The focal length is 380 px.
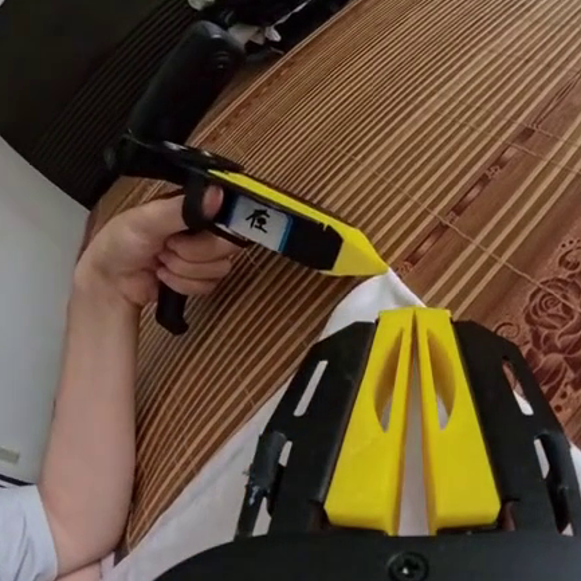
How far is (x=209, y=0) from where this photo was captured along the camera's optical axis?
0.750 meters

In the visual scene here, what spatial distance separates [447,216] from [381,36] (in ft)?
1.288

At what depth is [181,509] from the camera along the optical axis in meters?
0.296

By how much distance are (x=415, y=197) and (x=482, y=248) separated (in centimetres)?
8.1

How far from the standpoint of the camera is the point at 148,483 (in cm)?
35.9

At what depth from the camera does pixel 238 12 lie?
0.667 m

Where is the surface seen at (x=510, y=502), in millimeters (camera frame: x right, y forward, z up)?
(36, 54, -39)

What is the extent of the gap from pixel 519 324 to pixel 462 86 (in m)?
0.255

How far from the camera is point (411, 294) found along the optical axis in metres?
0.234

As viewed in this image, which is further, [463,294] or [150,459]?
[150,459]

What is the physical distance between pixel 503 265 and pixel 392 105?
24.8cm

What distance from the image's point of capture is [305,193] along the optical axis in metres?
0.386

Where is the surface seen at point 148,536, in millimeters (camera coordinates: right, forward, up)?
(-147, 312, -221)

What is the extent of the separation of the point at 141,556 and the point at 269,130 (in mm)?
540

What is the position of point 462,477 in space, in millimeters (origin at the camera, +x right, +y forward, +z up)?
(30, 61, -36)

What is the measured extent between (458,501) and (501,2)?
1.764ft

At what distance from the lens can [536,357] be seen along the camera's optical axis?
0.542ft

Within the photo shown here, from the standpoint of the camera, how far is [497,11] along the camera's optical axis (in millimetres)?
334

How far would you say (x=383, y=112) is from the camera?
1.217 ft

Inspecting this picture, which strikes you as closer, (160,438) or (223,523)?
(223,523)

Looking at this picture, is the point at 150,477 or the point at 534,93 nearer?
the point at 534,93
